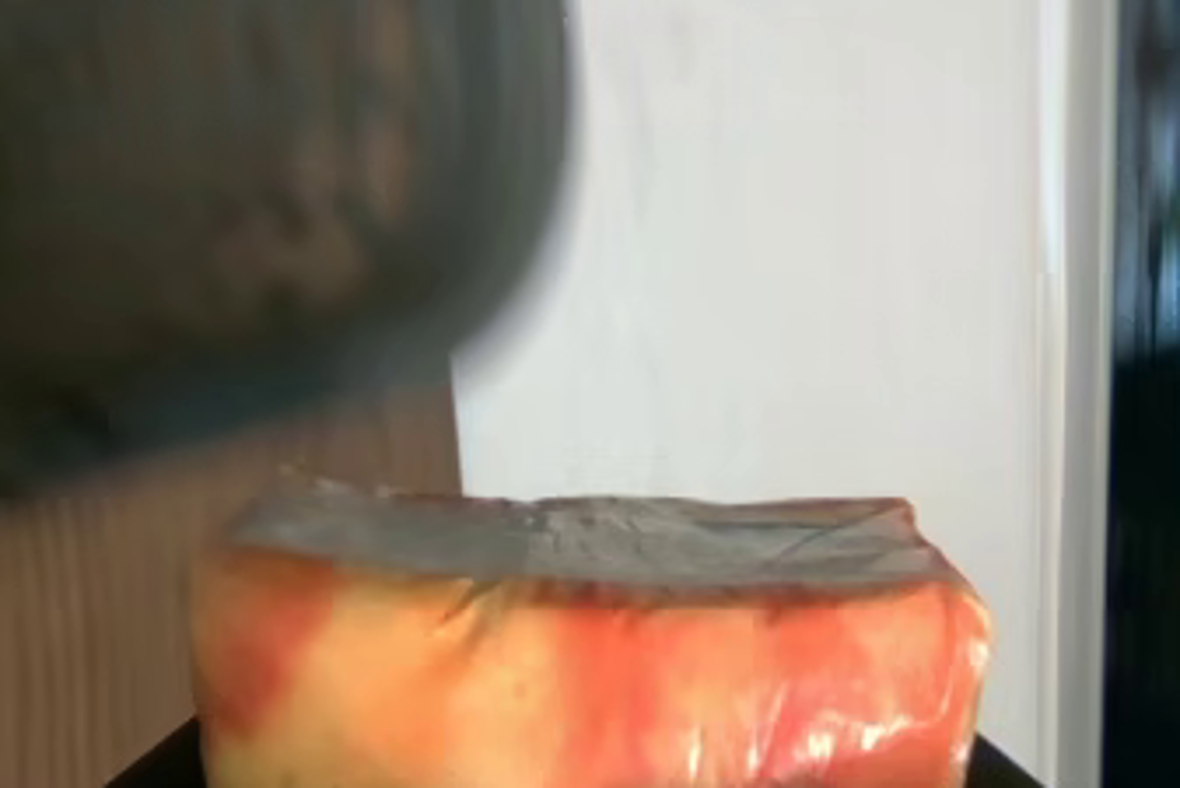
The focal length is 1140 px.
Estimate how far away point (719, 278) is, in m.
0.62
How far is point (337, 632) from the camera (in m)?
0.07
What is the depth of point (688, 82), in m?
0.60
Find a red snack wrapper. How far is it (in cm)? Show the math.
Position in the image: (593, 716)
Endpoints: (204, 730), (971, 730)
Apparent span = 971 - 204 = 767 px
Physical span: about 5.0 cm
Distance = focal length * physical span / apparent span = 1140 * 5.0 / 767 = 7.4 cm
